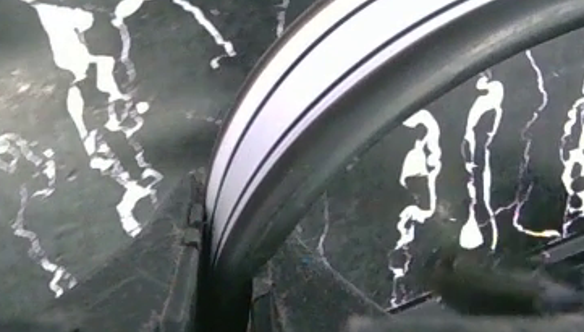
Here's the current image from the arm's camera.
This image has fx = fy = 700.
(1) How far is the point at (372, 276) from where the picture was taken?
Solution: 14.4 in
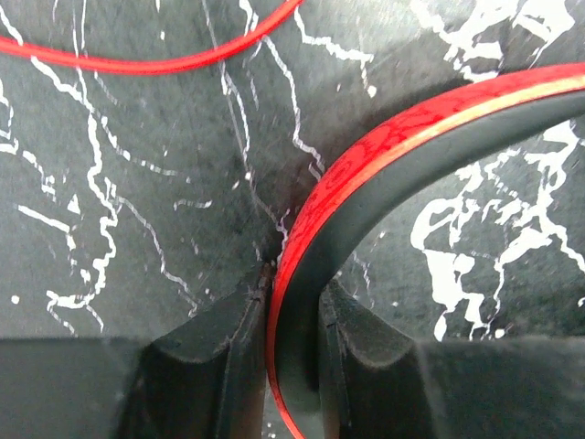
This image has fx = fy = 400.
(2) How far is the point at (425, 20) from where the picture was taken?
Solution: 4.4 in
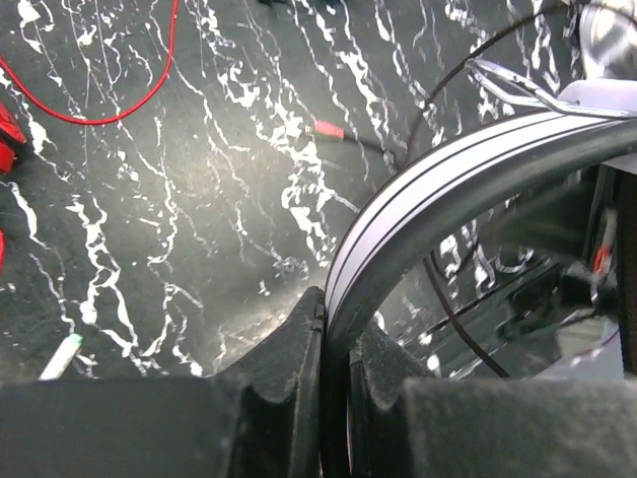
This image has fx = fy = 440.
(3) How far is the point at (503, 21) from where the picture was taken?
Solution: 21.9 in
